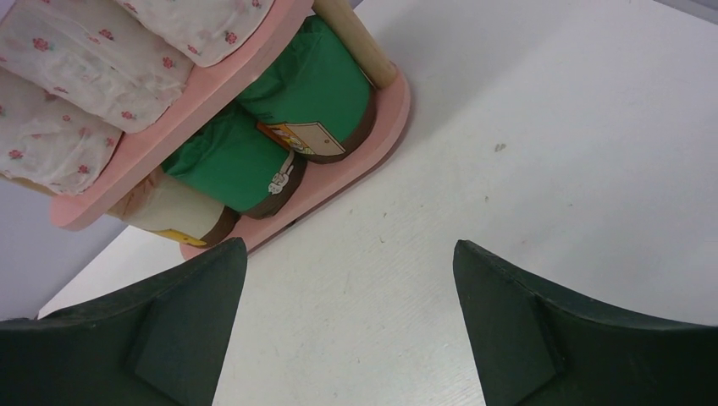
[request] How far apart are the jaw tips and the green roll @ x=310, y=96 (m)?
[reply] 0.232 metres.
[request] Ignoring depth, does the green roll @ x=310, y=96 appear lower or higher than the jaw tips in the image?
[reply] The green roll @ x=310, y=96 is higher in the image.
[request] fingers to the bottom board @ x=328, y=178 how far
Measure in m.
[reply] 0.275 metres away.
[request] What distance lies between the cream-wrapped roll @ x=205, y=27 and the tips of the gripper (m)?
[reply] Around 0.228 metres to the cream-wrapped roll @ x=205, y=27.
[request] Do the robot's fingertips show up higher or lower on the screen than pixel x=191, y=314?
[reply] In the 2D image, the robot's fingertips appear higher than pixel x=191, y=314.
